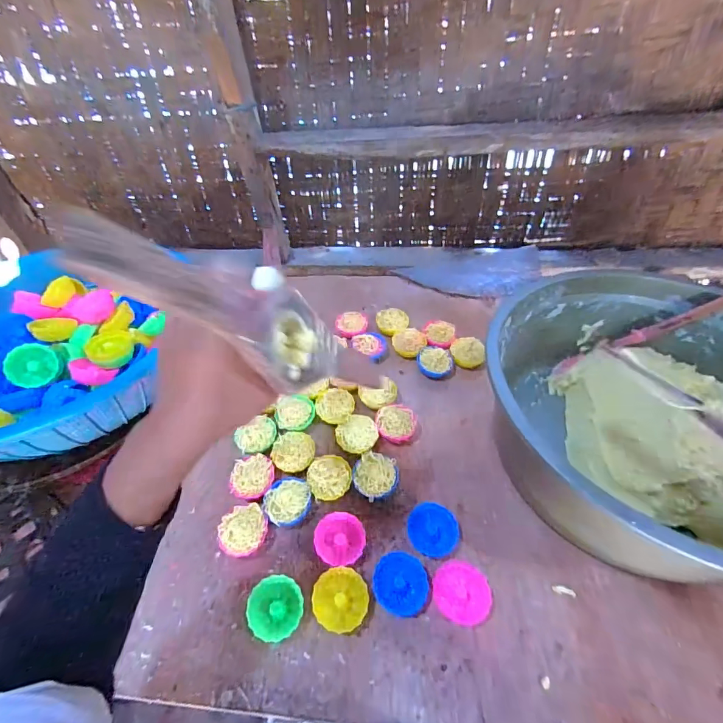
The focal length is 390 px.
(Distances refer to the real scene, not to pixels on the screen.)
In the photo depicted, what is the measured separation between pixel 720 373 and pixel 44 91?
131.5 cm

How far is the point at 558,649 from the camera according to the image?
43.3 centimetres

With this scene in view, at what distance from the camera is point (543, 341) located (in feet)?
2.14

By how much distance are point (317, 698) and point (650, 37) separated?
107.5cm

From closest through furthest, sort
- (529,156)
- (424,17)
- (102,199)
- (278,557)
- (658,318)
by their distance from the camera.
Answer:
(278,557)
(658,318)
(424,17)
(529,156)
(102,199)

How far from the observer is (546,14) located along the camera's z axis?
0.67 m

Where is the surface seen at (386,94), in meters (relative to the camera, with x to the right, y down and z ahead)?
(0.049, -0.553, 0.782)

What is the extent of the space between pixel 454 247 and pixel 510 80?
35.1 centimetres

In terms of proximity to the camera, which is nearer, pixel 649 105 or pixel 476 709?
pixel 476 709

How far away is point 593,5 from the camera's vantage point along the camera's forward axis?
0.65 m

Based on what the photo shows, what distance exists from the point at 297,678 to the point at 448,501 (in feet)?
0.85

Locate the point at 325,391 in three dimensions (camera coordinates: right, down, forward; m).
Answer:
(-0.059, 0.046, 0.627)

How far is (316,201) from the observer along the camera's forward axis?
0.93 meters

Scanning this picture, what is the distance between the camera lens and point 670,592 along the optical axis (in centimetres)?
46.5

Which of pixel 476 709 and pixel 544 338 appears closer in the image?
pixel 476 709

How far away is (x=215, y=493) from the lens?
53.9 centimetres

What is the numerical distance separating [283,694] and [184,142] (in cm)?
98.3

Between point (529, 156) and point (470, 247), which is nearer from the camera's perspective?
point (529, 156)

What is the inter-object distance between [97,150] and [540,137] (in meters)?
0.95

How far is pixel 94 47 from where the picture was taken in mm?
706

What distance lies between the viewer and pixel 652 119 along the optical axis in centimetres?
73.8

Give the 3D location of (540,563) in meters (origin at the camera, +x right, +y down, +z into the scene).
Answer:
(0.213, 0.242, 0.488)

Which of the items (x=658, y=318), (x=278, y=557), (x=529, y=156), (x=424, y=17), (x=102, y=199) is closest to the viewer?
(x=278, y=557)
